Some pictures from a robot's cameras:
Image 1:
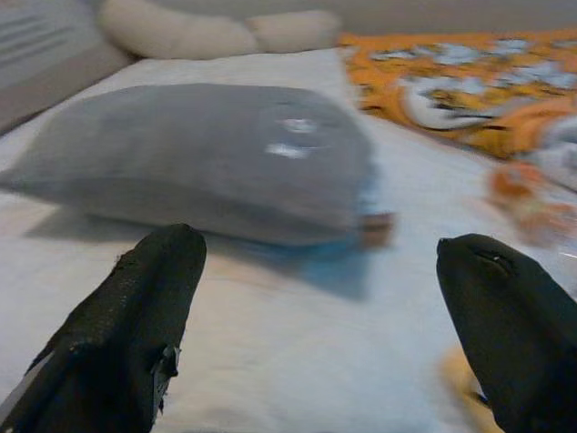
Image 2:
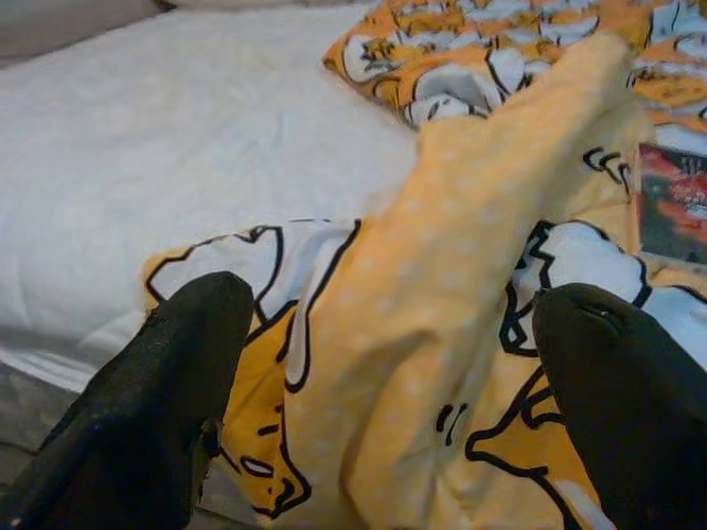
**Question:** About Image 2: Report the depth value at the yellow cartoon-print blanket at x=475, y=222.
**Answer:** 29.9 centimetres

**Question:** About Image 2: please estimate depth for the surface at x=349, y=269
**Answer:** 30.9 centimetres

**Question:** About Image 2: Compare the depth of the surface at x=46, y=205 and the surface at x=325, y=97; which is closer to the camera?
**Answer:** The surface at x=46, y=205

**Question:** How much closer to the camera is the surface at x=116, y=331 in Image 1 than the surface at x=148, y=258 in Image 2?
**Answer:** 36.8 centimetres

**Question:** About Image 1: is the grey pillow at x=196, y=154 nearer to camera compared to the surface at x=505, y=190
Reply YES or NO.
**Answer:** YES

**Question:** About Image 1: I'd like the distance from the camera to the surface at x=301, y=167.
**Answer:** 33.6 centimetres

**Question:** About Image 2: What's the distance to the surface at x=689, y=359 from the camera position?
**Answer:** 7.0 centimetres

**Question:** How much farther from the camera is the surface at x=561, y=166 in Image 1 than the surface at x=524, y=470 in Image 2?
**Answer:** 20.5 centimetres

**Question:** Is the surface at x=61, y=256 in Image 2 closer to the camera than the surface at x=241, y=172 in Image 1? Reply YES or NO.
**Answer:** NO

